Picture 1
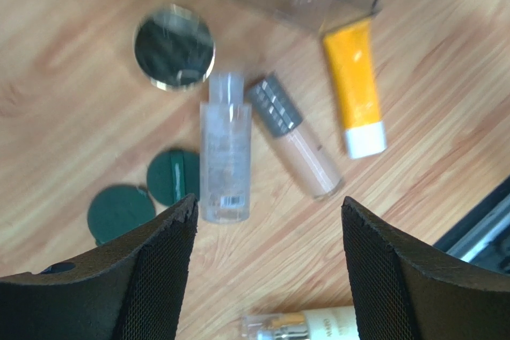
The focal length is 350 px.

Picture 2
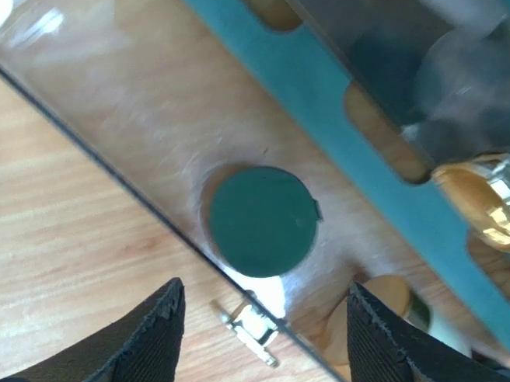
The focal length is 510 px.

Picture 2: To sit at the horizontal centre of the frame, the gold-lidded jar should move left.
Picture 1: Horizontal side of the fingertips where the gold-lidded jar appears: left
